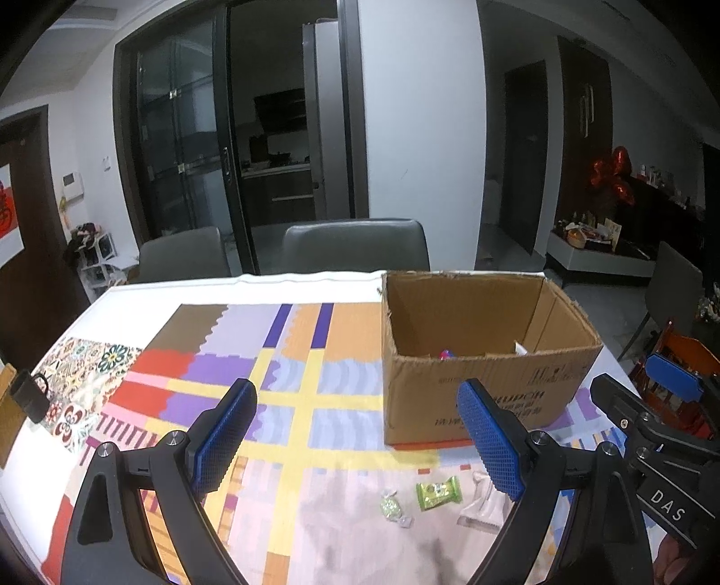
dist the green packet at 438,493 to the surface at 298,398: 0.22 m
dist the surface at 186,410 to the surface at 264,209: 3.34 m
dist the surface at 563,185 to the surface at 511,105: 1.39 m
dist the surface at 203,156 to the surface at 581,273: 3.05 m
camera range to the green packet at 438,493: 0.23 m
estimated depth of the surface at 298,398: 0.37 m
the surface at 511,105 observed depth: 2.23 m
